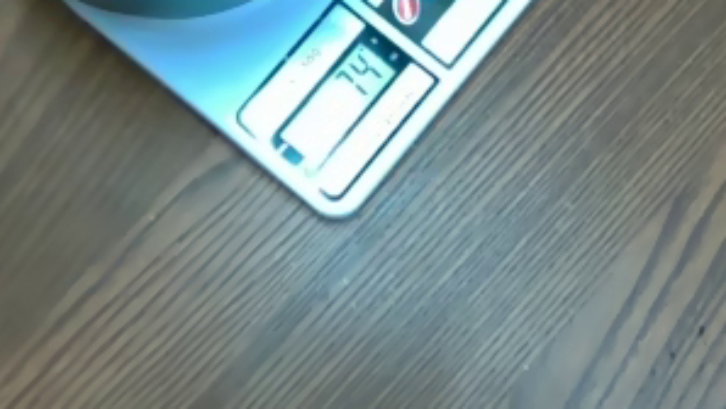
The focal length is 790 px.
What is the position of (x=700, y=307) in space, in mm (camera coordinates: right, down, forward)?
(135, 42, 325)

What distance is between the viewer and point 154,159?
34.2 cm

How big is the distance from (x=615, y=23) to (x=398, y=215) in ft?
0.418

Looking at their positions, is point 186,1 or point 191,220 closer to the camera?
point 186,1

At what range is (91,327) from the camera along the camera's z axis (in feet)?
1.082

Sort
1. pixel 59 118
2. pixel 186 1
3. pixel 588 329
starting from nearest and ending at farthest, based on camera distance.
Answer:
pixel 186 1
pixel 588 329
pixel 59 118

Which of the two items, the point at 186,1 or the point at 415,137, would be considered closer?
the point at 186,1

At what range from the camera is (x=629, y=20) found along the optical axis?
34.8cm

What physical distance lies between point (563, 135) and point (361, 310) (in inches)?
4.46

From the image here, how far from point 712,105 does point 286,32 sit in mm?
183

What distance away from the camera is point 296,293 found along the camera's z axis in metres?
0.330

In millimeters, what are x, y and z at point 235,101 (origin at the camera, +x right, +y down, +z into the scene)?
(-53, -43, 323)

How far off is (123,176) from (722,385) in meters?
0.261

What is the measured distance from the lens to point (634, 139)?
13.33 inches

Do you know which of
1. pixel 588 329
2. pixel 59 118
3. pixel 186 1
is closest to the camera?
pixel 186 1

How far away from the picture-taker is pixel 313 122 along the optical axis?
0.324m

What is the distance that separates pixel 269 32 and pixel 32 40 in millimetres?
116

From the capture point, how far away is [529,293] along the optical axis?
328 mm

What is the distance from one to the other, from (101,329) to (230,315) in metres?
0.055

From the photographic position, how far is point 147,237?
33.6cm

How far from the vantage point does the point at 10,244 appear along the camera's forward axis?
13.28 inches

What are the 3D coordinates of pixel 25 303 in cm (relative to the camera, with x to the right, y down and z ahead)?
(-14.5, 4.2, 33.2)
